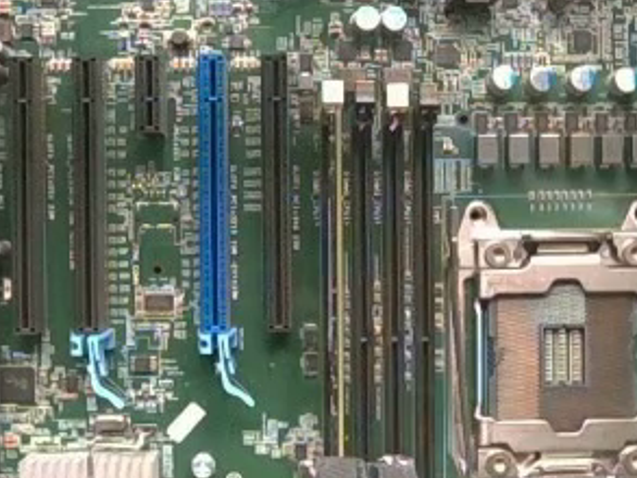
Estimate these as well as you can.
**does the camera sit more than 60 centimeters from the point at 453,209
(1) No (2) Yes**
1

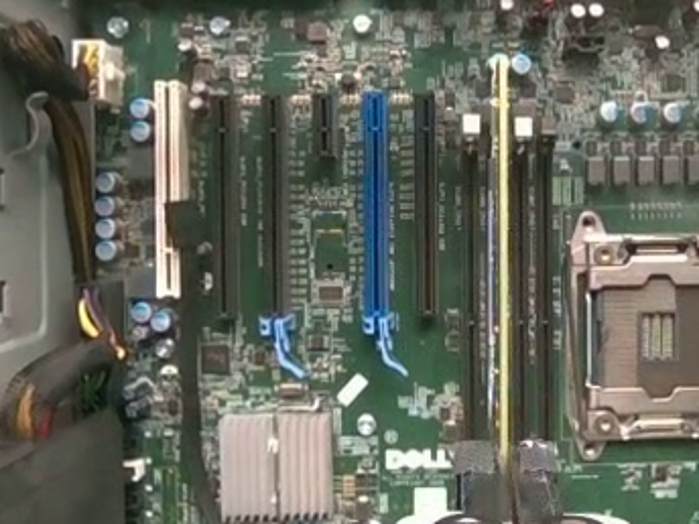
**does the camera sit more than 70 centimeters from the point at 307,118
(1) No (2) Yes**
1

